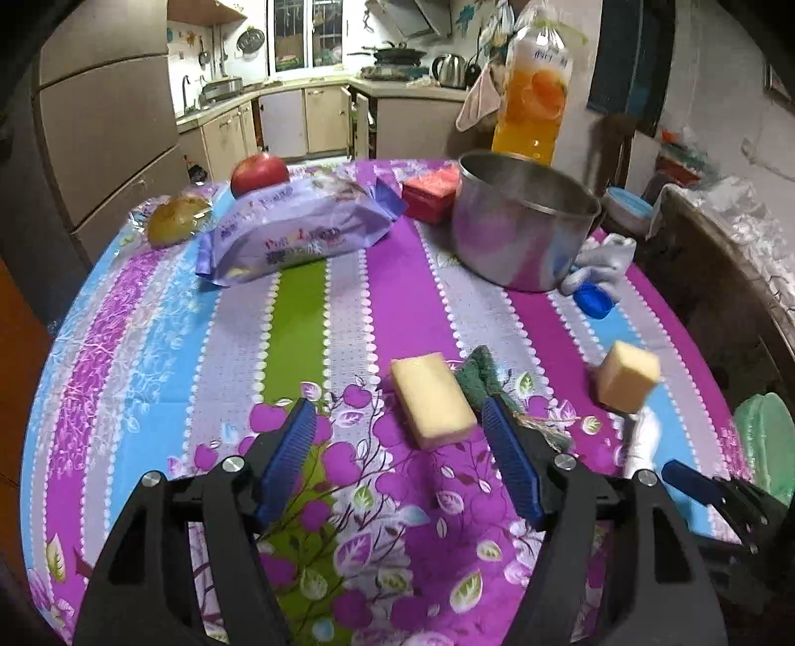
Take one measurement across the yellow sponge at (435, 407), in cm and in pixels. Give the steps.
True span ≈ 5.4 cm
Edge pixels: (415, 357), (450, 443)
Span in the image = sqrt((450 - 415)^2 + (443 - 357)^2) = 93 px
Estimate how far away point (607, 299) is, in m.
0.26
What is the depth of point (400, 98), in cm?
109.5
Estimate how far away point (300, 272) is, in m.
0.27
